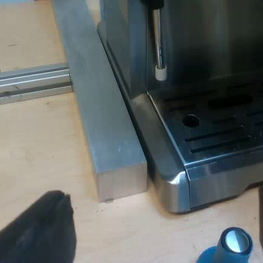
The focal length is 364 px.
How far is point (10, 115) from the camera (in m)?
0.47
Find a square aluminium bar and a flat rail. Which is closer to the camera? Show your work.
Square aluminium bar: pixel (99, 108), depth ≈ 40.6 cm
Flat rail: pixel (12, 84), depth ≈ 47.0 cm
Compare the depths: 40.6 < 47.0
Closer: square aluminium bar
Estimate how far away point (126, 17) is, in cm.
36.3
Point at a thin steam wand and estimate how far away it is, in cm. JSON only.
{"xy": [157, 42], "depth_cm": 37.2}
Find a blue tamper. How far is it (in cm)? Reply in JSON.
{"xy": [228, 247], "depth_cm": 27.5}
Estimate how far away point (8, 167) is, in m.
0.41
